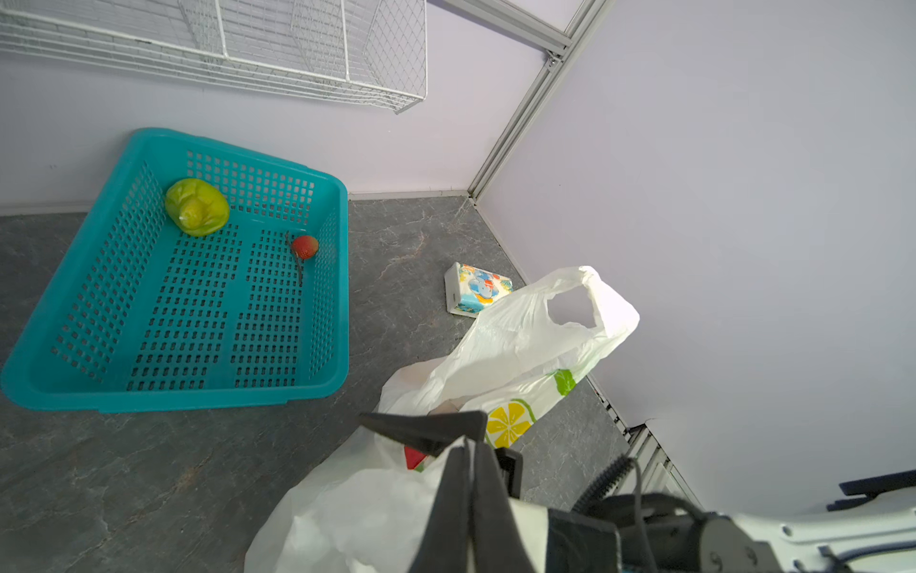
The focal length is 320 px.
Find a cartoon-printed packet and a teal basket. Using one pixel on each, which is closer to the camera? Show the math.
Cartoon-printed packet: at (475, 287), depth ≈ 63.7 cm
Teal basket: at (173, 321), depth ≈ 41.4 cm
Comparison: 41.4 < 63.7
Answer: teal basket
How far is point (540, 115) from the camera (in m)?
0.79
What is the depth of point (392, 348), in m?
0.55
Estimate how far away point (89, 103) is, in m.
0.38
